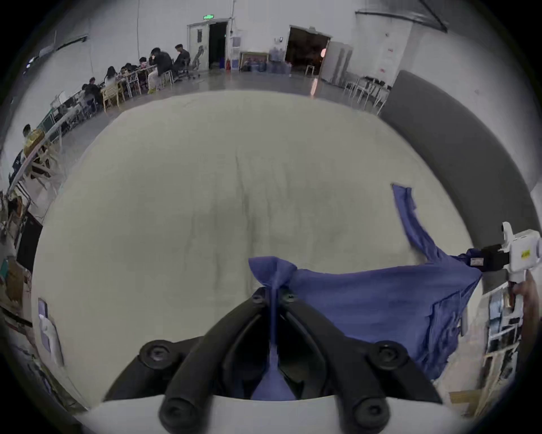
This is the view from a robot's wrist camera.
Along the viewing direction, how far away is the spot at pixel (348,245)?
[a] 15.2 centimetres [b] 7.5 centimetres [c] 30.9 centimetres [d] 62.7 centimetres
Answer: [c]
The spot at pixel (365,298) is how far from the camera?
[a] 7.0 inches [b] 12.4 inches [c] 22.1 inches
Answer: [a]
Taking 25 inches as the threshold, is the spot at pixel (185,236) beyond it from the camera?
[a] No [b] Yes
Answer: [a]
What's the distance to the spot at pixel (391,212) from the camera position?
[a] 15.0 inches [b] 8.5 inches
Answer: [a]
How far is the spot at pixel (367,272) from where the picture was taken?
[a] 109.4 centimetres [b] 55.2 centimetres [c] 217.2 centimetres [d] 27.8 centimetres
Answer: [d]
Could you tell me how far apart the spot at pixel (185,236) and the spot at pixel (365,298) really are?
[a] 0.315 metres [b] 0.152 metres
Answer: [a]
